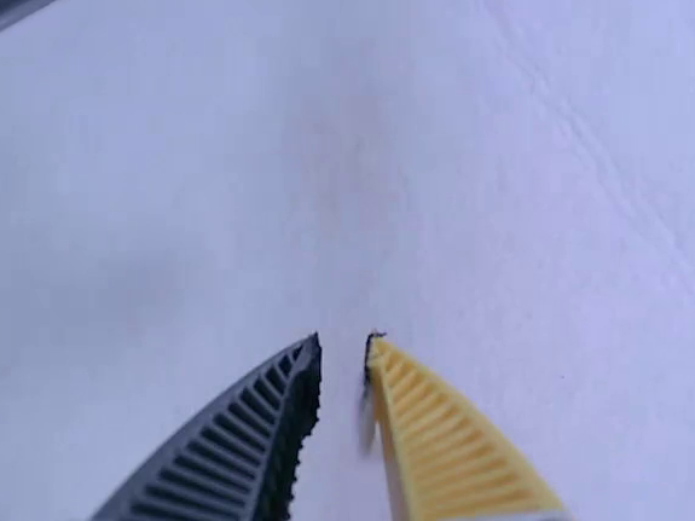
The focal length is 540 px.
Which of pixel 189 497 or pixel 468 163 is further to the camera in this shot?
pixel 468 163

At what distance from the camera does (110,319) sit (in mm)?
244

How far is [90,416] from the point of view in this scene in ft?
0.769

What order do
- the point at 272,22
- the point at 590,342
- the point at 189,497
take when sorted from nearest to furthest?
the point at 189,497, the point at 590,342, the point at 272,22

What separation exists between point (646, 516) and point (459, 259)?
119 millimetres

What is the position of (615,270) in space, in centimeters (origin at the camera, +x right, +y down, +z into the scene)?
(11.0, 0.4, 22.2)

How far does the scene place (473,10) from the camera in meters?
0.259

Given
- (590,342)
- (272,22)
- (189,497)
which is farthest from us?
(272,22)

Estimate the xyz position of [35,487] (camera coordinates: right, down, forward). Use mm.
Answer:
(-130, 95, 229)

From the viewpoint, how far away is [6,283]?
25.3cm

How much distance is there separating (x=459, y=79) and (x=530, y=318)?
114 millimetres

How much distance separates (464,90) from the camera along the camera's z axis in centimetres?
25.0

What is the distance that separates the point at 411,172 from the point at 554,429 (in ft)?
0.401

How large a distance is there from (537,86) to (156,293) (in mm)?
194

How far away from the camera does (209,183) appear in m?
0.255

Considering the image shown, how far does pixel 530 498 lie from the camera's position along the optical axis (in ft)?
0.271

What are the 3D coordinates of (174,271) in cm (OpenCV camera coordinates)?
(-7.7, 0.5, 24.6)

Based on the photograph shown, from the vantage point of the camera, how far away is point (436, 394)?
0.355 feet

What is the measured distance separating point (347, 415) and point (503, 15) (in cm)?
19.5

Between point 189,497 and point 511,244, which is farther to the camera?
point 511,244

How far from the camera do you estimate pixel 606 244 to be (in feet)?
0.739

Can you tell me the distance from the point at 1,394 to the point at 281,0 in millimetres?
225

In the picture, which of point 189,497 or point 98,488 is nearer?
point 189,497
